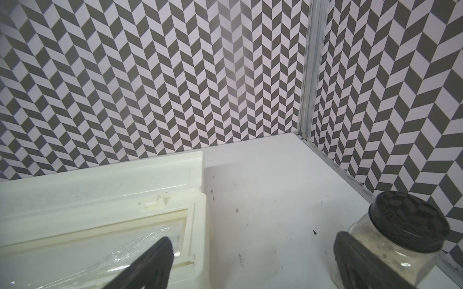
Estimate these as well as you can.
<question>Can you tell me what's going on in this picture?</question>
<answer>A dark-lidded jar and a large whitish tray-like container sit on a white surface, with black-and-white patterned walls behind them and dark gripper fingers at the bottom edge.</answer>
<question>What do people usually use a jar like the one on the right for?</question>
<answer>It is normally used for storing things such as food or small items.</answer>
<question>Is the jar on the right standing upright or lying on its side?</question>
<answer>Standing upright</answer>
<question>I need to line up with the point at 99,194. How far sideways? (Unit: meters) Leave out the unit. Count right as positive.</question>
<answer>-0.241</answer>
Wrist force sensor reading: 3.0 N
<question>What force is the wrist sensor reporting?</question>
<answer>The wrist sensor is reporting 3.0 N.</answer>
